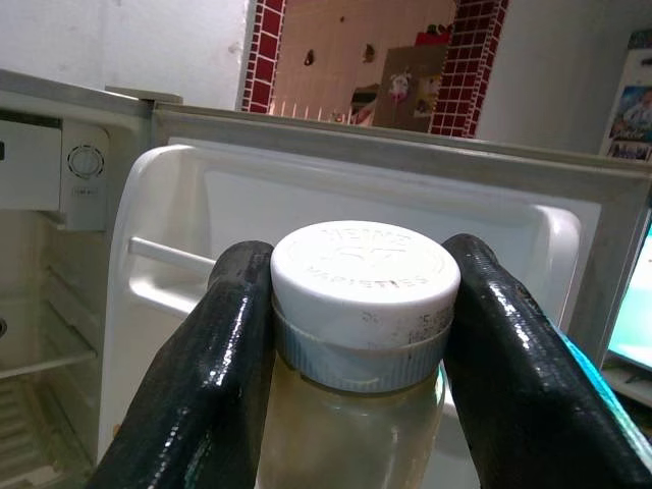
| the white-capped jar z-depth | 7 cm |
